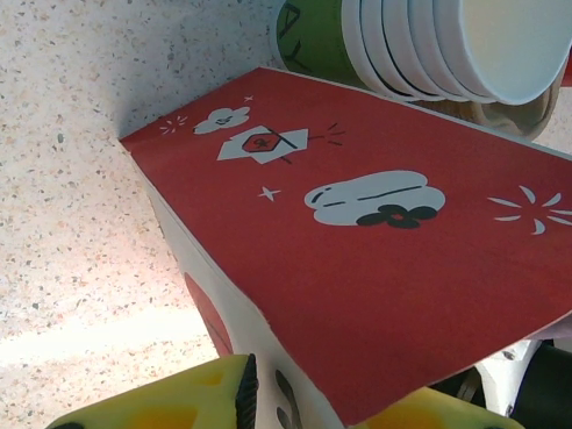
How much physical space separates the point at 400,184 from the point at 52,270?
0.788ft

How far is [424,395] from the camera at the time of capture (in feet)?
0.235

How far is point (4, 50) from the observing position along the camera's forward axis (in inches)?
9.42

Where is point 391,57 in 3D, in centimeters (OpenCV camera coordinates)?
(5.2, -7.7, 22.3)

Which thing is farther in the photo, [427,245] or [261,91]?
[261,91]

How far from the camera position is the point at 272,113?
20.2 cm

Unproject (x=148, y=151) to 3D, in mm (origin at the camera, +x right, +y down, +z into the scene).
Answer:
(-70, -32, 229)

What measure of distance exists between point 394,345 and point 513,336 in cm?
1.9

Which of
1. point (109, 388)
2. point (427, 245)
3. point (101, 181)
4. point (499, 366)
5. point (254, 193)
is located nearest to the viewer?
point (427, 245)

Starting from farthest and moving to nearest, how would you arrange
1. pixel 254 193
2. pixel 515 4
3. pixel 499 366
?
pixel 515 4 > pixel 499 366 > pixel 254 193

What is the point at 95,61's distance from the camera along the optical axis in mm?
265

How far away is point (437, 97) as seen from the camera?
0.778 feet

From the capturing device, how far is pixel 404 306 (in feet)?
0.280

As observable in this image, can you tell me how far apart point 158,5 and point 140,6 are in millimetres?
12

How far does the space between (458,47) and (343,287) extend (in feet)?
0.453

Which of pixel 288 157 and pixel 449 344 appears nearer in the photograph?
pixel 449 344

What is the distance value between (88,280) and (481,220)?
0.854 feet

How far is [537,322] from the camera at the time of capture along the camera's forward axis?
7.6cm

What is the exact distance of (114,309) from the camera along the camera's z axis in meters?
0.305

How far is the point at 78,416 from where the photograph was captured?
0.065 meters

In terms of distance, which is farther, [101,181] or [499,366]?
[101,181]

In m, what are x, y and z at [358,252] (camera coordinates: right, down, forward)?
(0.016, 0.009, 0.102)
